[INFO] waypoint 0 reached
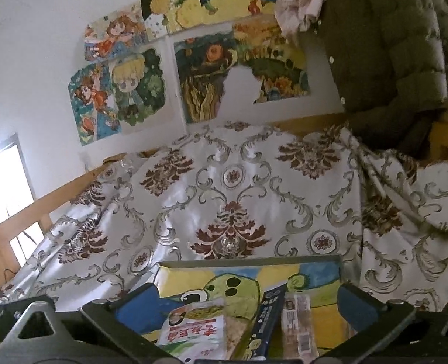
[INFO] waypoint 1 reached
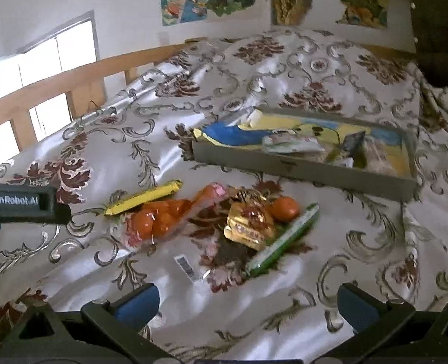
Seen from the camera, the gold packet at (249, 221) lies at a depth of 30.7 centimeters.
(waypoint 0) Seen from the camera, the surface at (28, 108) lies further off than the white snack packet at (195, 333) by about 92.1 centimeters.
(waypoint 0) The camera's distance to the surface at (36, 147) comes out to 129.4 centimeters.
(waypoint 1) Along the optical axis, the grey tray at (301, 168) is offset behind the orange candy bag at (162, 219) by 8.5 centimeters.
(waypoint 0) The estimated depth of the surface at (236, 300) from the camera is 41.2 centimeters.
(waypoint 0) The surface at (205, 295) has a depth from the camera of 44.2 centimeters.
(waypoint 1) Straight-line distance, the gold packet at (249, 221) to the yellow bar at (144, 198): 12.9 centimeters.
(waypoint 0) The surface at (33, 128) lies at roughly 126.6 centimeters from the camera.
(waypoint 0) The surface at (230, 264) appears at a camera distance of 48.0 centimeters.
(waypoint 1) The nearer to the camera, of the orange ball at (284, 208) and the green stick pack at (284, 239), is the green stick pack.
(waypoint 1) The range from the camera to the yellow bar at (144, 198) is 32.4 centimeters.
